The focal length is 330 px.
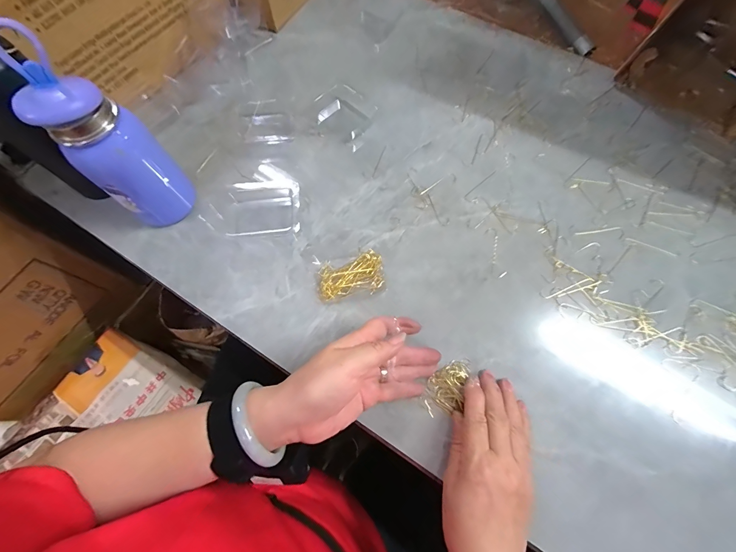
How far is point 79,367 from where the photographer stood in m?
0.62

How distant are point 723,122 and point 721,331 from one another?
0.30 metres

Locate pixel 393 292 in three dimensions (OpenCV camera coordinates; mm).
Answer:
(28, 18, 367)

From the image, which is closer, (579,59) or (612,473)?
(612,473)

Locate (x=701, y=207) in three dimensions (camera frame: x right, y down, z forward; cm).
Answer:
(40.8, -8.4, 40.6)

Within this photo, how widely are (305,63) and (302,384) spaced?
1.592 feet

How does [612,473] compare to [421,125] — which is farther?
[421,125]

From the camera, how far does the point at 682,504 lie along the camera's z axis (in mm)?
293

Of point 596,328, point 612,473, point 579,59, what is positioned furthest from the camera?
point 579,59

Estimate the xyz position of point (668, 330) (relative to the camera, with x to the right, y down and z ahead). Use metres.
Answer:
(0.314, 0.057, 0.347)

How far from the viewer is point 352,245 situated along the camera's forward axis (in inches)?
15.44

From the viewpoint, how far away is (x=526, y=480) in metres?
0.27

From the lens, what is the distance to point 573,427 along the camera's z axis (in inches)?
12.55

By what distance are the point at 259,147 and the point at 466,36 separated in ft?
1.22

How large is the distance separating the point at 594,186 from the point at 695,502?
334mm

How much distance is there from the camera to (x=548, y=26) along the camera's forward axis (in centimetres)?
54.3

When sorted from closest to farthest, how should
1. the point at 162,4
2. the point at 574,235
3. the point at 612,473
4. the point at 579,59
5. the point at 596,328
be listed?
1. the point at 612,473
2. the point at 596,328
3. the point at 574,235
4. the point at 162,4
5. the point at 579,59

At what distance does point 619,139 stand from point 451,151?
0.745ft

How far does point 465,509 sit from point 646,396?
0.702 feet

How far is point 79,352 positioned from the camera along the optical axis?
67.0 centimetres

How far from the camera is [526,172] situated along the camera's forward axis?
1.393ft

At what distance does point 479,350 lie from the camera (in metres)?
0.34
